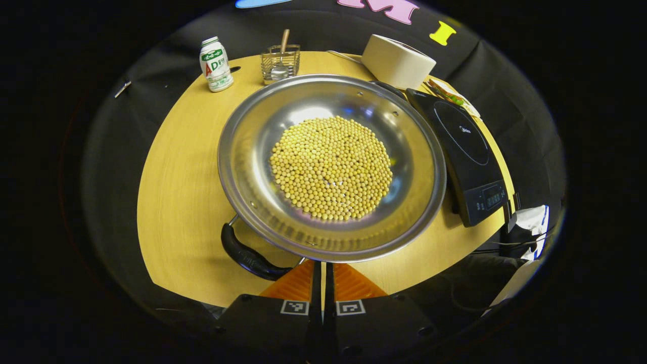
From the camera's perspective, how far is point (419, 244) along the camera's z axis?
0.667ft

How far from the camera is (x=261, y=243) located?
0.18 m

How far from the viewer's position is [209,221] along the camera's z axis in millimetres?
176

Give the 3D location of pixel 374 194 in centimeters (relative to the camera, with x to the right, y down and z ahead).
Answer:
(6.5, 1.3, 19.4)

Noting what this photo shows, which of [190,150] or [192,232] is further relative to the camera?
[190,150]

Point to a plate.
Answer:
(448, 91)

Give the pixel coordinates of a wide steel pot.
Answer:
(242, 167)

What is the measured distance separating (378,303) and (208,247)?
0.21 metres

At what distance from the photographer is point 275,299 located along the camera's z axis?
0.06m

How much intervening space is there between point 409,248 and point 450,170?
166 millimetres

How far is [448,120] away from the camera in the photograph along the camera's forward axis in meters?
0.25

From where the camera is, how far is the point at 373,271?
184 mm

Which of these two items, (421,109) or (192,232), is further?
(421,109)

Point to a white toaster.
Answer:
[398, 61]

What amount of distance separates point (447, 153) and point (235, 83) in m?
0.50

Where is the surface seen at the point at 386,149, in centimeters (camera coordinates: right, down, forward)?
(9.5, -6.0, 21.9)

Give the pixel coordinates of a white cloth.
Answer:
(528, 225)

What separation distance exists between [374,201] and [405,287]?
0.554 ft

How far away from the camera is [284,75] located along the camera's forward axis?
0.26 meters

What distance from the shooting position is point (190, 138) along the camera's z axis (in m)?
0.21

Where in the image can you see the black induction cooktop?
[462, 151]

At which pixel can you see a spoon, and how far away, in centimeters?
(279, 68), 24.4 centimeters
